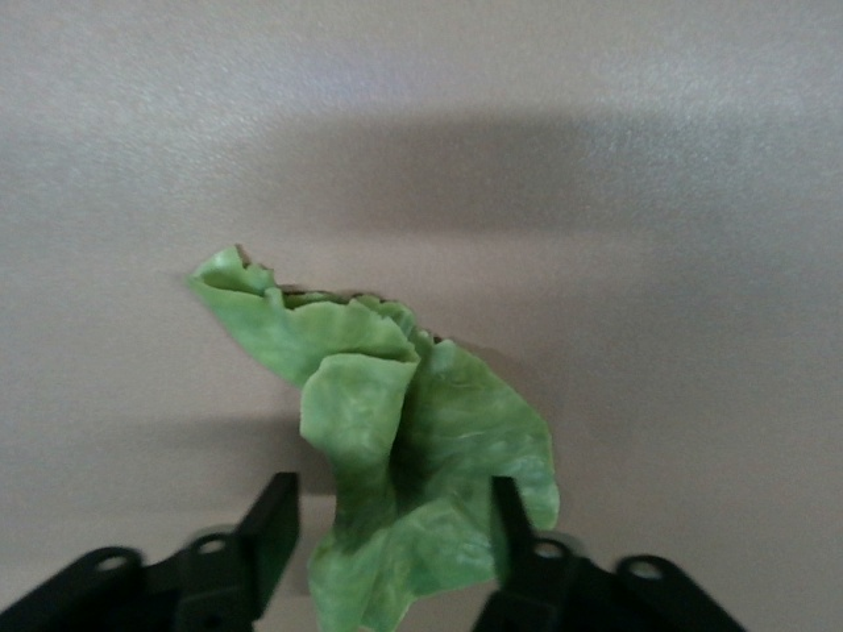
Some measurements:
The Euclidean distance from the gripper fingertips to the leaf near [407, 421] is 33 mm.
